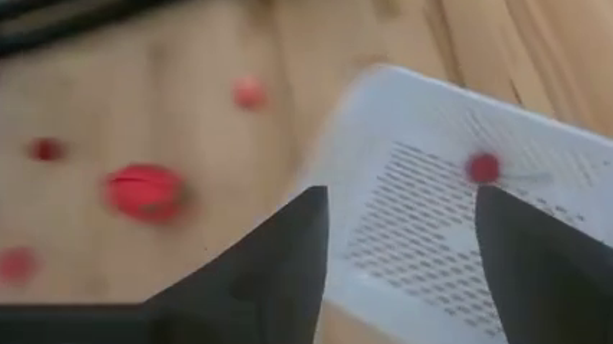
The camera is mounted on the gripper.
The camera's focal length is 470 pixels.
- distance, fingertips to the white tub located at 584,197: 11 in
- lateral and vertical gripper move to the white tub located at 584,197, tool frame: right: 6 in, then down: 4 in
